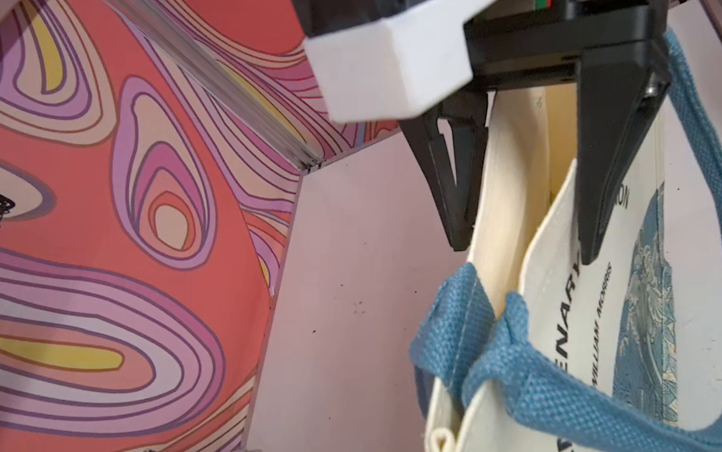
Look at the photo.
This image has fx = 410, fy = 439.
Query: Would you say the surface at (124,41) is behind the surface at (512,131), depth-wise, from the camera's view? Write 1 for yes and 0 for no.
Result: 1
Query: Depth comparison between the surface at (133,389) and the surface at (308,187): which is farther?
Result: The surface at (308,187).
Query: i need the depth for the surface at (75,362)
No need to be exact.
Result: 21 inches.
